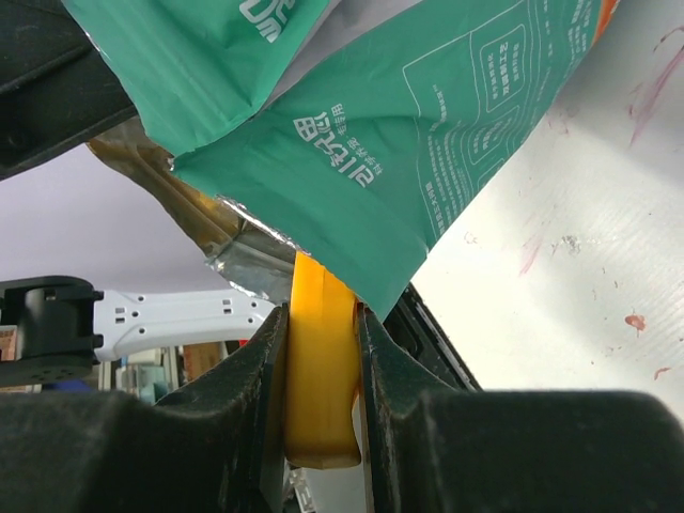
What's the as-the-crow-flies distance from the point at 526,312 to the point at 236,470?
A: 110 centimeters B: 62 centimeters C: 35 centimeters D: 20 centimeters
C

What's the as-the-crow-flies distance from the point at 643,165 to the point at 109,56?
A: 32 centimeters B: 21 centimeters C: 14 centimeters
A

What's the as-the-crow-flies distance from the point at 497,255 to the point at 490,321?
A: 6 centimeters B: 26 centimeters C: 13 centimeters D: 3 centimeters
A

How far does the point at 109,56 lie from the point of view of this shot?
A: 6 centimeters B: 28 centimeters C: 13 centimeters
C

Give me the depth of the point at 439,93.
A: 17 centimeters B: 5 centimeters C: 32 centimeters D: 9 centimeters
A

What depth does the camera see the point at 643,165 at?
A: 86 centimeters B: 28 centimeters C: 16 centimeters D: 49 centimeters
B

Find the distance between the point at 497,255 and the camera.
A: 40 centimeters B: 18 centimeters
A

